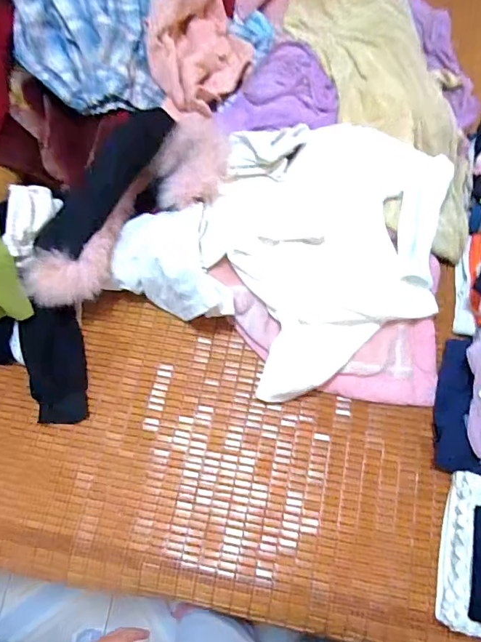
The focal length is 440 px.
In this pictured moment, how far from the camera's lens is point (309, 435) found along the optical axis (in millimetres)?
814

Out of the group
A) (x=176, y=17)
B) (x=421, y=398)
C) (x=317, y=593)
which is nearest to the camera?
(x=317, y=593)

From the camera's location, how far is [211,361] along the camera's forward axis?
881mm

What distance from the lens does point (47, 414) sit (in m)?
0.840

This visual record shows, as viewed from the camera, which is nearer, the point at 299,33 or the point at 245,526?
the point at 245,526

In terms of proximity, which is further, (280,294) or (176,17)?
(176,17)

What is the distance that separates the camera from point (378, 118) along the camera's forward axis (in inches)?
38.56

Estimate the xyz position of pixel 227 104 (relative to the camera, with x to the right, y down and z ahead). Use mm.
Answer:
(-29, -479, 1073)

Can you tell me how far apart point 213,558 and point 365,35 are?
1.174m

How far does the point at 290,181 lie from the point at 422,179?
259mm

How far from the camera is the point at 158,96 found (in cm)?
103.1

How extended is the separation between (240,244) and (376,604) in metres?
0.671

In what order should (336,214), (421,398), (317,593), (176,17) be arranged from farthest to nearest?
1. (176,17)
2. (336,214)
3. (421,398)
4. (317,593)

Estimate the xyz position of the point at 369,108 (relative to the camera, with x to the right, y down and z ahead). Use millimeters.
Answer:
(267, -430, 984)

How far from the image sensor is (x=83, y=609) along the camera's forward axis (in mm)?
1088

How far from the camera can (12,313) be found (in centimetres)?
85.8

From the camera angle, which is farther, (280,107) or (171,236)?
(280,107)

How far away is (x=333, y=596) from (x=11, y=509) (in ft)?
1.973

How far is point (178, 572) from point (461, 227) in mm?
872

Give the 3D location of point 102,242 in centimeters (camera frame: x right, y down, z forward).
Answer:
(-26.0, -14.1, 85.3)

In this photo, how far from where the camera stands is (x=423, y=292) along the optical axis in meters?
0.870

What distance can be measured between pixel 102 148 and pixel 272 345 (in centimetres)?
59.8

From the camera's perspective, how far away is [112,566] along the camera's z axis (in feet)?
2.325
